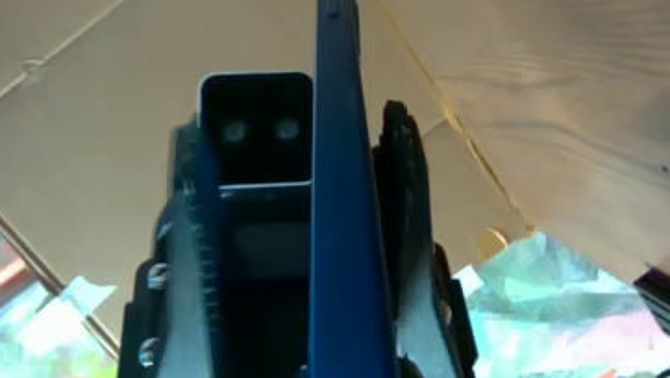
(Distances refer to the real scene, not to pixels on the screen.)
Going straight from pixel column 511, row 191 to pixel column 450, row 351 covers 722mm.
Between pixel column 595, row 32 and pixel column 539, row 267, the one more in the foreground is pixel column 595, row 32.
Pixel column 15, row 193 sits 801mm from the camera.
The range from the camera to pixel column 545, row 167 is 601mm.
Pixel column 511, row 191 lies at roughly 822mm from the camera.
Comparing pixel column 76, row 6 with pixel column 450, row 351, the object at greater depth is pixel column 76, row 6.
